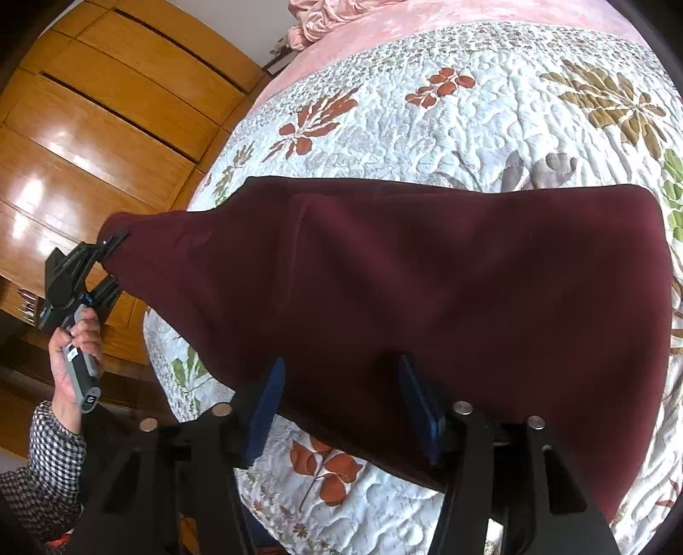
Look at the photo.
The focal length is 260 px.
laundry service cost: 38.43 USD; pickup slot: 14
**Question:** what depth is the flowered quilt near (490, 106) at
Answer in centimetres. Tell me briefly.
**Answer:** Looks like 16 cm.

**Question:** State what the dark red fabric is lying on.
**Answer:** The dark red fabric is lying on a quilt with a leaf and flower pattern.

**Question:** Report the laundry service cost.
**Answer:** 38.43 USD

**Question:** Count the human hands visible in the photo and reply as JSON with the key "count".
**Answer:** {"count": 1}

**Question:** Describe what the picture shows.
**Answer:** A person's hand holds a black gripper tool at one end of a dark maroon piece of fabric spread over a floral quilt, with glossy wooden panels to the left and another gripper's black jaws in the foreground.

